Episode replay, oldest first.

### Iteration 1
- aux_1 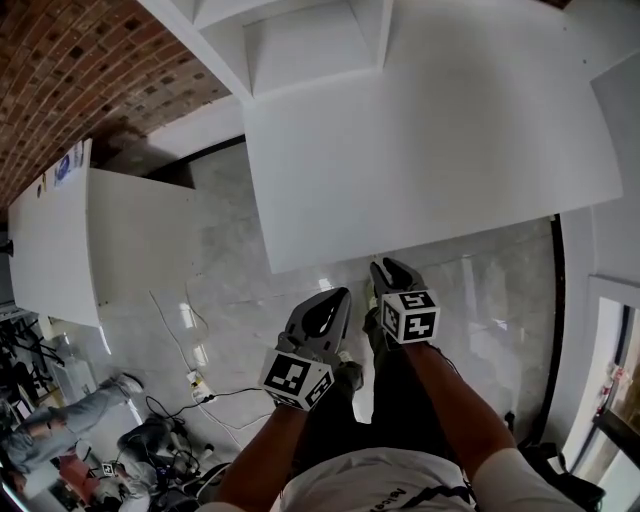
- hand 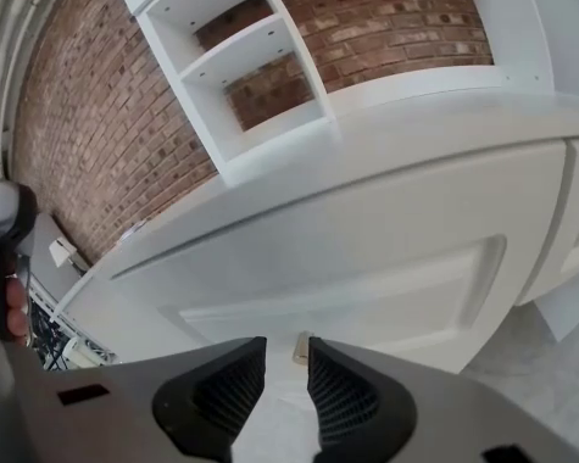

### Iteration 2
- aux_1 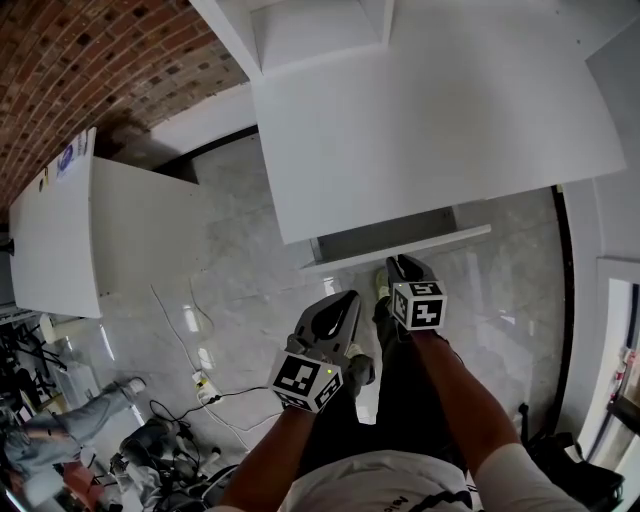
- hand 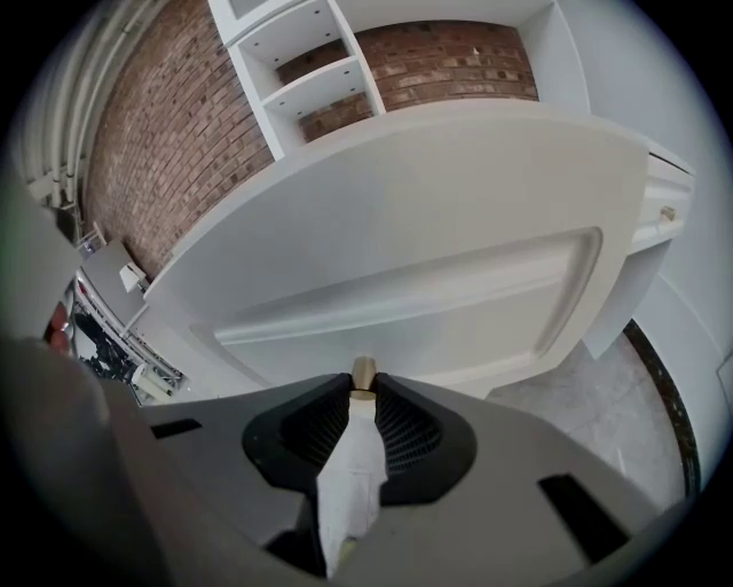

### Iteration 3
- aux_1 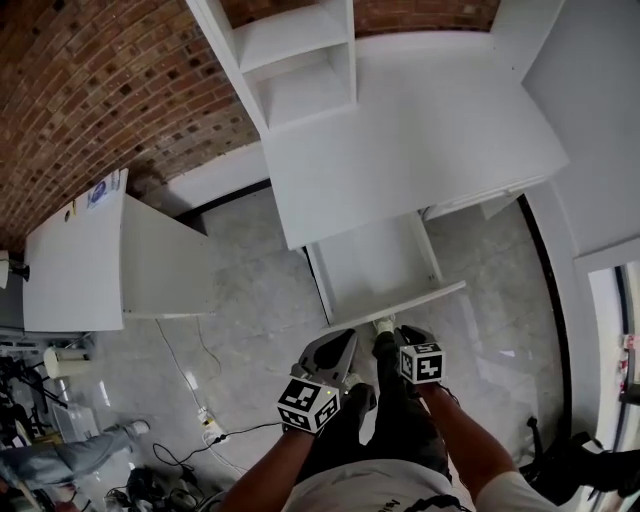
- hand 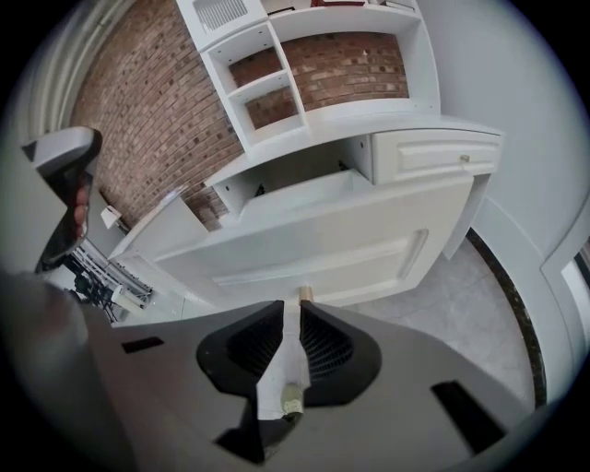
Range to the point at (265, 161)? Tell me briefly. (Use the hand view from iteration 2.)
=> That's 58 centimeters.
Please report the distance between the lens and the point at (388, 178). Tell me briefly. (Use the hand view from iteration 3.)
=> 29 centimeters.
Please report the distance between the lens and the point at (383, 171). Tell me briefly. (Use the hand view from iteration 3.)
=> I'd estimate 28 centimeters.
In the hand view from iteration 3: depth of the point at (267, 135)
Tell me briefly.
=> It's 67 centimeters away.
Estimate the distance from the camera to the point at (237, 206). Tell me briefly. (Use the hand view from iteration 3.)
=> Estimated at 39 centimeters.
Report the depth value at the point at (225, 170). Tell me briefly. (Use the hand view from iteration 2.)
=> Its depth is about 58 centimeters.
